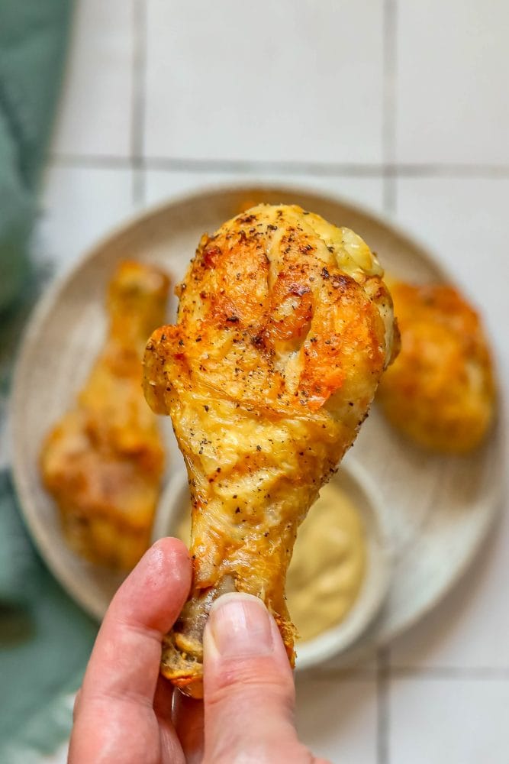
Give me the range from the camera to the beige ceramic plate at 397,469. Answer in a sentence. Looking through the camera, the beige ceramic plate at 397,469 is about 54.1 cm away.
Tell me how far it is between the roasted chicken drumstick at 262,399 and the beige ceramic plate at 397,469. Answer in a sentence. The estimated distance from the beige ceramic plate at 397,469 to the roasted chicken drumstick at 262,399 is 20.1 cm.
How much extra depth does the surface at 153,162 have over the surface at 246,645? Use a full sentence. The distance from the camera to the surface at 153,162 minus the distance to the surface at 246,645 comes out to 21.4 cm.
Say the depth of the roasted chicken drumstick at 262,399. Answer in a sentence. Measured from the camera, the roasted chicken drumstick at 262,399 is 35.1 cm away.
